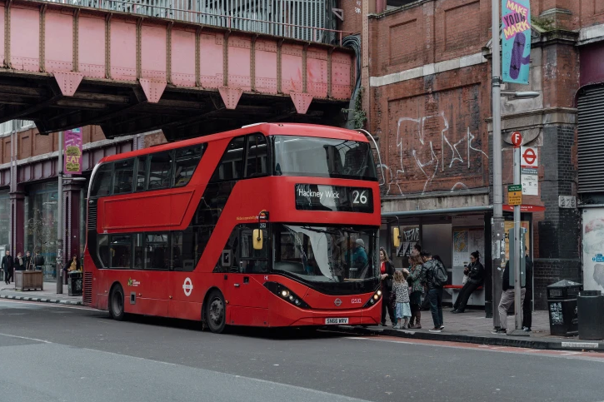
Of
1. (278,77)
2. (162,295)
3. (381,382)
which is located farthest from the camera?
(278,77)

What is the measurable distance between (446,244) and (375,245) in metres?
7.73

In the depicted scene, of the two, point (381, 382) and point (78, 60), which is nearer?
point (381, 382)

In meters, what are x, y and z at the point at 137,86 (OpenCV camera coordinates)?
(-4.62, -3.22, 24.07)

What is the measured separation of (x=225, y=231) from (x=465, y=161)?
29.7 ft

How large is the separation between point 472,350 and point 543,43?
10.3 meters

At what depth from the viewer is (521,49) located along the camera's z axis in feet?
61.1

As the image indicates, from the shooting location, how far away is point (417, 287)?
18393mm

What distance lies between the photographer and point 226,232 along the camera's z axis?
712 inches

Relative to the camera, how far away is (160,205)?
2050 centimetres

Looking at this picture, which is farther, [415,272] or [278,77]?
[278,77]

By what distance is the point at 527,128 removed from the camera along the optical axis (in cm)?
2228

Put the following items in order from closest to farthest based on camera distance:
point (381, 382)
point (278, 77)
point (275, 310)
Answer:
point (381, 382) → point (275, 310) → point (278, 77)

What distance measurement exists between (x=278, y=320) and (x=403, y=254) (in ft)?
33.3

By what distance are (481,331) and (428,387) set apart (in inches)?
297

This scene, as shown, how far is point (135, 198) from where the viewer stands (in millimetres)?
21610

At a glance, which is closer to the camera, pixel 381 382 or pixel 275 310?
pixel 381 382

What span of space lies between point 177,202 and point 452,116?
30.4 ft

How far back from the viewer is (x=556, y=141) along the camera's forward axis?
21.8 metres

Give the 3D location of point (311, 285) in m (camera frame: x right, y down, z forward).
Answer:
(0.20, 1.64, 16.75)

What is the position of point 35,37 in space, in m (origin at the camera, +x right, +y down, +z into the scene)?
(-6.89, -4.24, 22.23)

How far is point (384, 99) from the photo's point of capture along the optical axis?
89.7 ft

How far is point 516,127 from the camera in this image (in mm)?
22515
